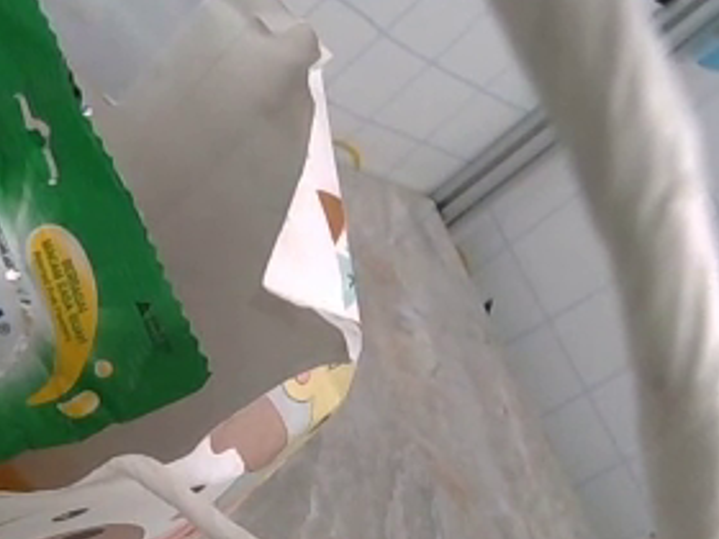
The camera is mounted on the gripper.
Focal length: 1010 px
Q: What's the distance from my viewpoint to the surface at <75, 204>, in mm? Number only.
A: 197
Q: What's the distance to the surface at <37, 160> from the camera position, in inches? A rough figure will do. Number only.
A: 8
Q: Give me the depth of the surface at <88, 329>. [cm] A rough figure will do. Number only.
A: 19
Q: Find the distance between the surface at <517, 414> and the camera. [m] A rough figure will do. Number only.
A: 0.84
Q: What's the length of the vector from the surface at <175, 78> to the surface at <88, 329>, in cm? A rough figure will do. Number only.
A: 7
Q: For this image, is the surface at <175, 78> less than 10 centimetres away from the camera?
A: Nope.
